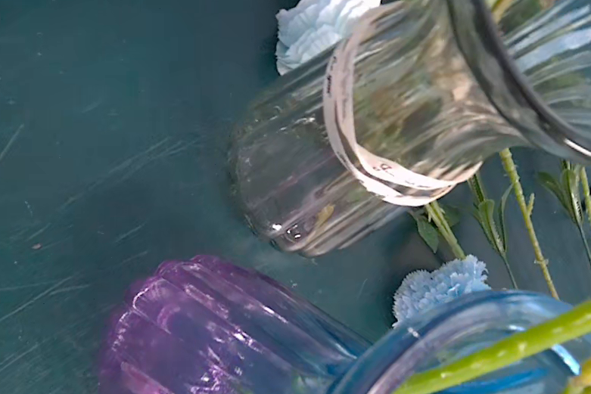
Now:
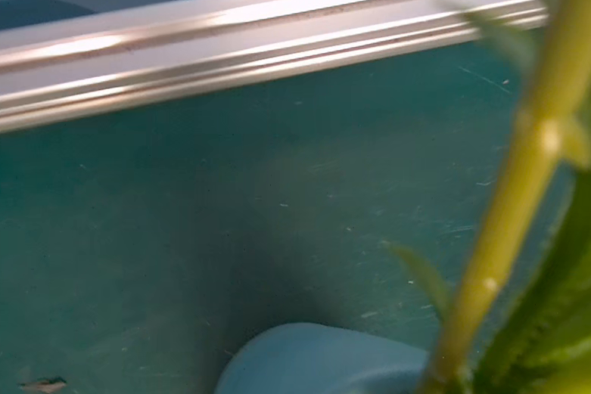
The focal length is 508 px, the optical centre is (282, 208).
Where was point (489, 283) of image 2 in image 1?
moved
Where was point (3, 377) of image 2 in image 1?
out of view
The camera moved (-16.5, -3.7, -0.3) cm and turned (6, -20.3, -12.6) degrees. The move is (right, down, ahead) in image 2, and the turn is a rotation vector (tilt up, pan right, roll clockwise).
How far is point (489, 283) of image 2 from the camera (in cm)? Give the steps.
In image 1: it moved, so can't triangulate
Depth by eye ≈ 8.2 cm
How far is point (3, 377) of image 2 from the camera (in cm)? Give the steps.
In image 1: out of view, so can't triangulate
Depth by eye ≈ 27.9 cm
